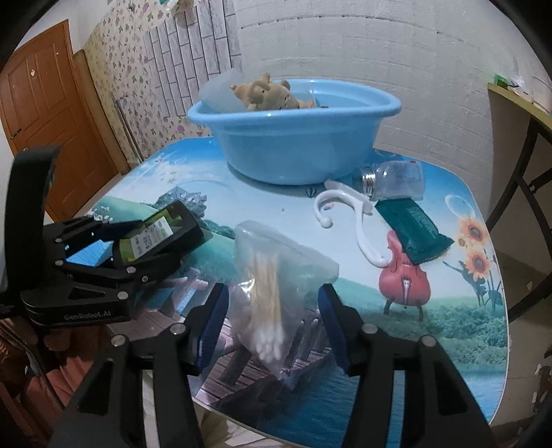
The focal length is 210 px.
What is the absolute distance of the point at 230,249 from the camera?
176 millimetres

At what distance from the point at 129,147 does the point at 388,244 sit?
207.1 cm

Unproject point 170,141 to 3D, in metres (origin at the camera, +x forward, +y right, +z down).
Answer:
(1.172, -0.668, -0.592)

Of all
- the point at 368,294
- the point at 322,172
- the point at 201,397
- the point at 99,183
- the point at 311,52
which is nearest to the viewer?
the point at 201,397

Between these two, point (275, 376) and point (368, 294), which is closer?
point (275, 376)

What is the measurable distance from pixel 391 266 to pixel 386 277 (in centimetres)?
1.2

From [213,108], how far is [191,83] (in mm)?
844

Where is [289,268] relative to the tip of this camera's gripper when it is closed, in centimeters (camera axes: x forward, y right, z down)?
(0.6, 0.9, -1.3)

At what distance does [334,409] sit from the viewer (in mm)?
85

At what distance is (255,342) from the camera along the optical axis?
11.4cm

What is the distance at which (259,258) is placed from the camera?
14.1 centimetres

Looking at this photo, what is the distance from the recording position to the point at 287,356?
4.45 inches

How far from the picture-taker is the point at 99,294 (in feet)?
0.31

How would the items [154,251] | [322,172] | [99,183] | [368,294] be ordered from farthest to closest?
[99,183] → [322,172] → [154,251] → [368,294]

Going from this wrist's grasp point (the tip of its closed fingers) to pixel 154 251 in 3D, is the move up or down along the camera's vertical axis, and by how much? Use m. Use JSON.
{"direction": "up", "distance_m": 0.021}

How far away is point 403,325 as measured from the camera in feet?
0.37

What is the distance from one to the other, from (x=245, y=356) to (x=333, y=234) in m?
0.12

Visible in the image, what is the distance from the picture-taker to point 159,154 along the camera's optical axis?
0.38 metres

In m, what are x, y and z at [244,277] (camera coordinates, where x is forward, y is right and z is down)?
(0.141, -0.020, 0.031)

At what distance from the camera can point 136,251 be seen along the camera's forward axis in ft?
0.51

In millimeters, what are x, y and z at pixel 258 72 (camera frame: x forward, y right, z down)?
(640, -56, -611)

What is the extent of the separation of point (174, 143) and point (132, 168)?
179.6 cm

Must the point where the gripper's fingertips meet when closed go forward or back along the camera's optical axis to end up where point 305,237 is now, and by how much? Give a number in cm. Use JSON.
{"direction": "forward", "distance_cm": 4.8}

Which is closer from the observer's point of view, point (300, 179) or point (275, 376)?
point (275, 376)

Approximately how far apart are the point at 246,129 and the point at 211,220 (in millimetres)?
95

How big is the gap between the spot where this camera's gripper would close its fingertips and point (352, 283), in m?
0.06

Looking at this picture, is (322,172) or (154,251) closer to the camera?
(154,251)
